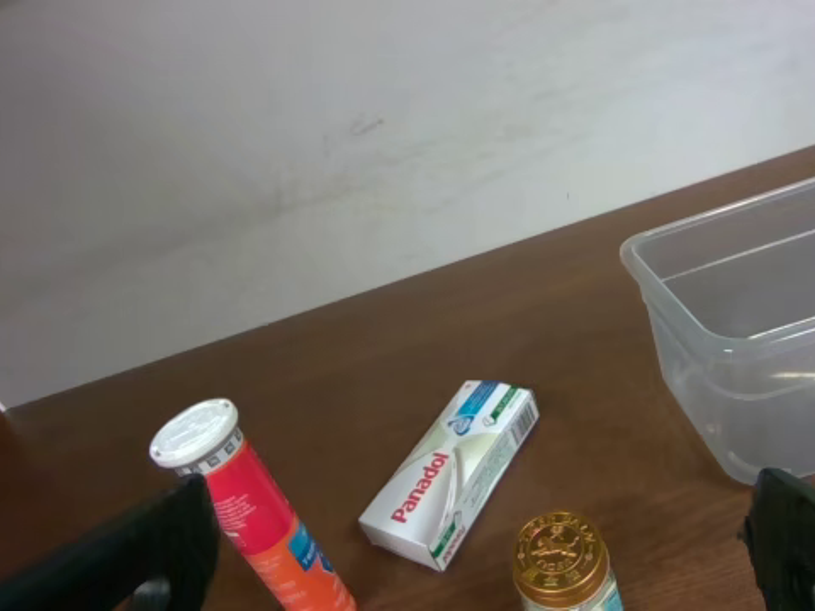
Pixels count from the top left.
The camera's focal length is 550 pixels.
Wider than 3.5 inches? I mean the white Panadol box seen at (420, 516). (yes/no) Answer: no
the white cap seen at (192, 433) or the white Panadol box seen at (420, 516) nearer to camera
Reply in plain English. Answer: Comparing how far the white cap seen at (192, 433) and the white Panadol box seen at (420, 516) are from the camera, the nearer is the white cap.
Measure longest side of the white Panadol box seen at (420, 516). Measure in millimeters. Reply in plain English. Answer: The length of the white Panadol box seen at (420, 516) is about 117 millimeters.
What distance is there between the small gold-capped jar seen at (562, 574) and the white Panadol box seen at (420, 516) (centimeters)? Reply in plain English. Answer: The direct distance between the small gold-capped jar seen at (562, 574) and the white Panadol box seen at (420, 516) works out to 10.4 centimeters.
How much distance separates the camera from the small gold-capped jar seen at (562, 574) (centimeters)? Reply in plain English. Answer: The distance from the camera to the small gold-capped jar seen at (562, 574) is 20.7 centimeters.
